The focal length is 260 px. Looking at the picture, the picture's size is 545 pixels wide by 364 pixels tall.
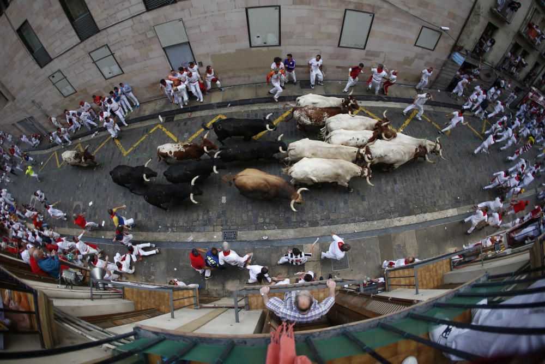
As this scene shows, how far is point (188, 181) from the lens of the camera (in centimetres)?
1010

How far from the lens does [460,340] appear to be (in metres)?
2.61

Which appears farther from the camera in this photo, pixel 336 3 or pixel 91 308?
pixel 336 3

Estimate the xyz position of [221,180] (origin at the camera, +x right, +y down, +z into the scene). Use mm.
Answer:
(-2100, -45, 10820)

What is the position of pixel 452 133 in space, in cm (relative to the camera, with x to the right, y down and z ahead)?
(852, -230, 1246)

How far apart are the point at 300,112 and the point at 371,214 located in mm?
4994

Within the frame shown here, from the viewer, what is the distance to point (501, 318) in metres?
2.54

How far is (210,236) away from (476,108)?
14659 millimetres

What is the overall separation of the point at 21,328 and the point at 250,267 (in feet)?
18.4

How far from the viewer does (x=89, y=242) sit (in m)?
10.7

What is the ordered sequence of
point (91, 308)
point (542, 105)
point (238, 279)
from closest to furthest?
1. point (91, 308)
2. point (238, 279)
3. point (542, 105)

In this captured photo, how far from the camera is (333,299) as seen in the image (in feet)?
15.0

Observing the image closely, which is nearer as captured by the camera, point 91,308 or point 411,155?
point 91,308

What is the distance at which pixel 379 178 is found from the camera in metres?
10.7

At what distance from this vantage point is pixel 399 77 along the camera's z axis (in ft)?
46.2

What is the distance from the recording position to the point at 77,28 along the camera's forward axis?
1209cm

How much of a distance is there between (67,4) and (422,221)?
17.5 metres

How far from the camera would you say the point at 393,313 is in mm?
3322

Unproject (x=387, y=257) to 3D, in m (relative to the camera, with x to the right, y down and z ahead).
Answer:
(4.13, 2.71, 9.41)

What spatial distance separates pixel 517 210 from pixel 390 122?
19.1 feet

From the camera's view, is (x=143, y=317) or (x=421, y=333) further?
(x=143, y=317)

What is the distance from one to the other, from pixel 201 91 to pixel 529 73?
19263 millimetres

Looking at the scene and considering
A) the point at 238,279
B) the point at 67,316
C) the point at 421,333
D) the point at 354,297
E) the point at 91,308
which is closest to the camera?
the point at 421,333
